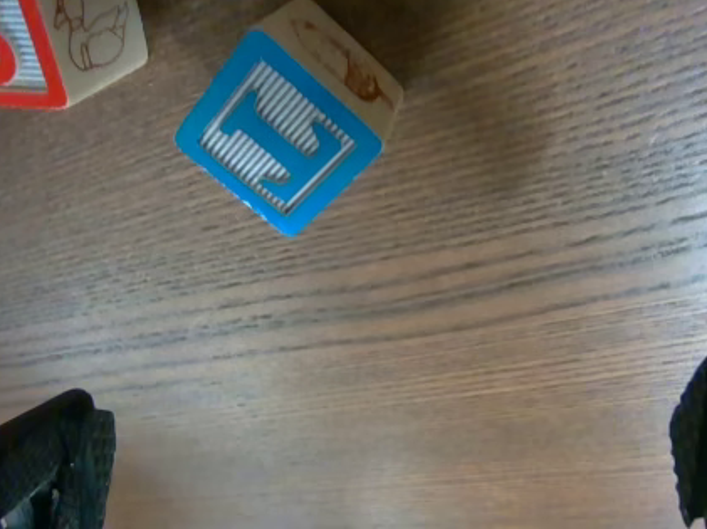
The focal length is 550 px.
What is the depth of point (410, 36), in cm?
11.5
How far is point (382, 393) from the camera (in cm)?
17.7
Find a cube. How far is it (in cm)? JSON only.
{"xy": [288, 125], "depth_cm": 9.6}
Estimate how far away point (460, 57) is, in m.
0.12
